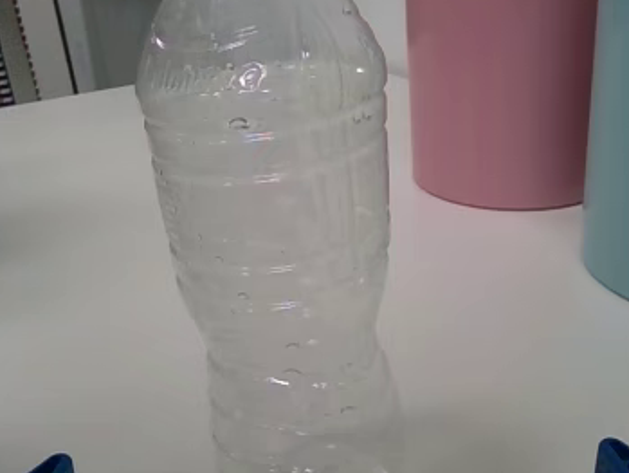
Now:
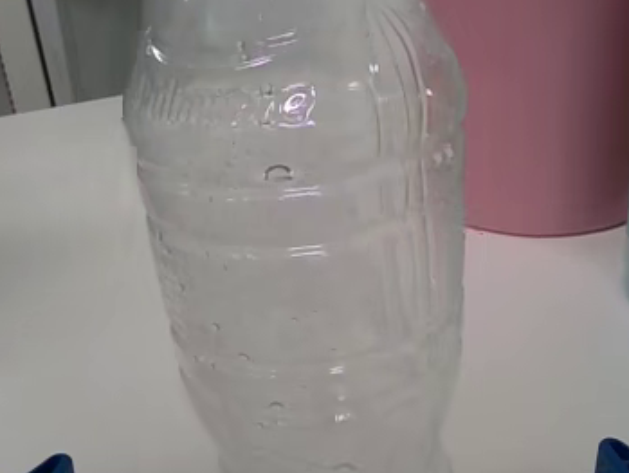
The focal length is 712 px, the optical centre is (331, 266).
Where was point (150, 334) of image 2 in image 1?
[162, 289]
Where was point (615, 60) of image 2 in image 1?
[579, 51]
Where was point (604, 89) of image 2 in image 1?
[570, 77]
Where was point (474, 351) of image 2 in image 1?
[442, 304]
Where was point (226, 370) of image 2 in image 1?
[208, 270]
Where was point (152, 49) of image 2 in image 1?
[155, 39]
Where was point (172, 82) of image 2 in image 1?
[168, 62]
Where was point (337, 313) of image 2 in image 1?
[285, 225]
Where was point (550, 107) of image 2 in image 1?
[521, 93]
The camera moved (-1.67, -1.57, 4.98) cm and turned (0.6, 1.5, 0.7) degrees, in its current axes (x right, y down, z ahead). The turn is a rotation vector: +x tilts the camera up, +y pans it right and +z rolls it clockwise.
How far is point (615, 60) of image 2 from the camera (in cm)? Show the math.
In image 1: (579, 51)
Lens distortion: small
With the camera's turn undone = (579, 51) rotated by (-0.6, -1.5, -0.7) degrees = (555, 58)
Parallax in x = 555 - 615 = -60 px
Pixels from centre = 555 - 331 = 224 px
Depth = (focal length * move right - pixels from centre * move ahead) / parallax = (712 * (-1.67) - 224 * 4.98) / (-60) = (-1189.04 - 1115.52) / (-60) = -2304.56 / (-60) = 38.4 cm
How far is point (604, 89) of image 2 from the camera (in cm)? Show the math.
In image 1: (570, 77)
Lens distortion: small
With the camera's turn undone = (570, 77) rotated by (-0.6, -1.5, -0.7) degrees = (547, 84)
Parallax in x = 547 - 604 = -57 px
Pixels from centre = 547 - 331 = 216 px
Depth = (focal length * move right - pixels from centre * move ahead) / parallax = (712 * (-1.67) - 216 * 4.98) / (-57) = (-1189.04 - 1075.68) / (-57) = -2264.72 / (-57) = 39.7 cm
